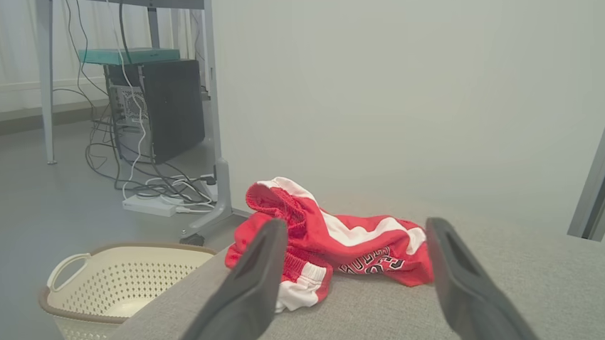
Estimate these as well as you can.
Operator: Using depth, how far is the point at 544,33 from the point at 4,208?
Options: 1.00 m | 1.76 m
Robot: 1.76 m
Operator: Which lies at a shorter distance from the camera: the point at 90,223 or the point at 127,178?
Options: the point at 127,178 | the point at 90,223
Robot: the point at 90,223
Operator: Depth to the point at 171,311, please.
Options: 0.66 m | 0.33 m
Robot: 0.33 m
